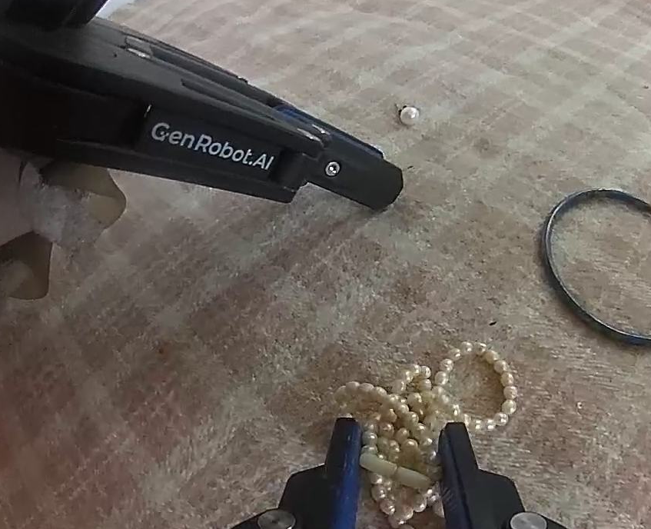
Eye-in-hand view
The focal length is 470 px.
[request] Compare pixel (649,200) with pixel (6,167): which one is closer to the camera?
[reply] pixel (6,167)
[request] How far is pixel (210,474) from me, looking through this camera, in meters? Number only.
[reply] 0.128
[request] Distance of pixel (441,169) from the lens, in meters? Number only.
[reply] 0.192
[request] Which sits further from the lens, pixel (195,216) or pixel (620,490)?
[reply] pixel (195,216)
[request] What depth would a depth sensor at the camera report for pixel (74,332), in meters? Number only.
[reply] 0.169
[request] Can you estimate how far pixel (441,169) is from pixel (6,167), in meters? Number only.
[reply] 0.160
